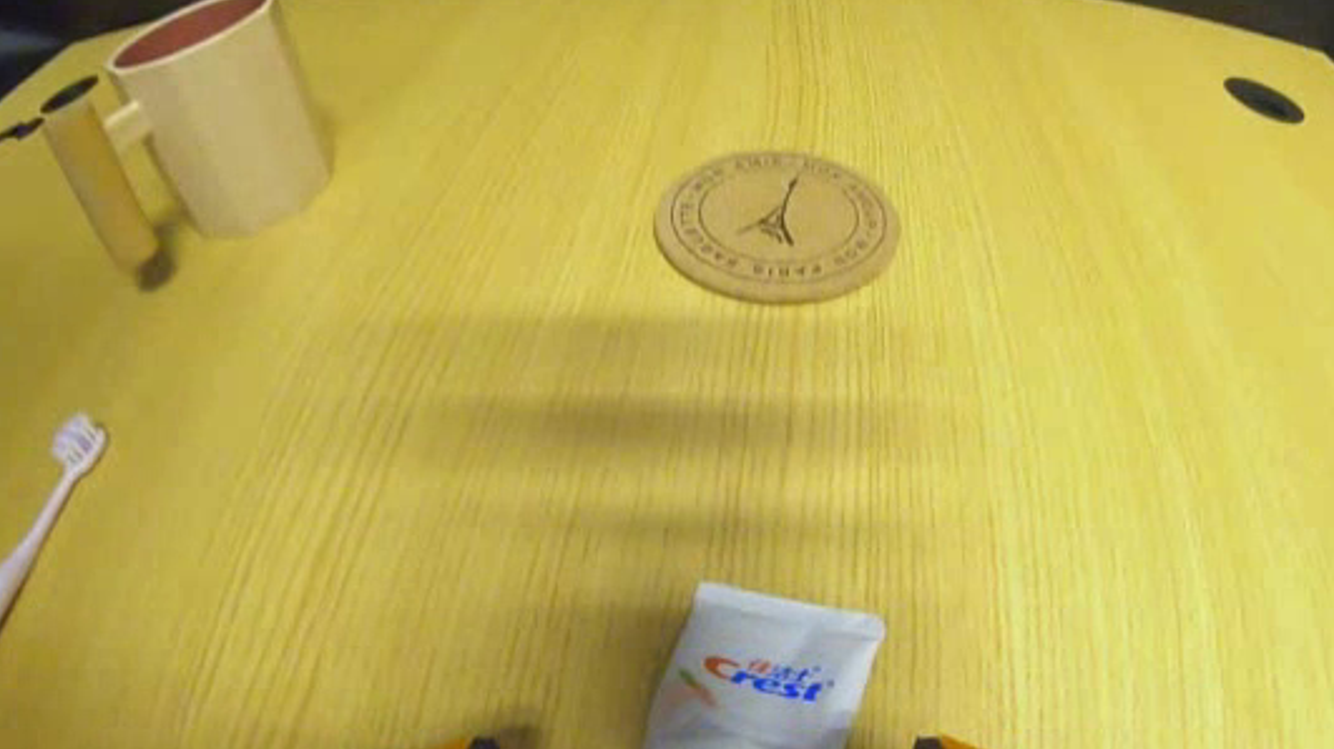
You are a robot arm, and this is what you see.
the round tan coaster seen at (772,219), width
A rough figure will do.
4 in.

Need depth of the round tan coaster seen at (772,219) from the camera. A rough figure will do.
12 in.

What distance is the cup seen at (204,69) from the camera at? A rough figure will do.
10 in.

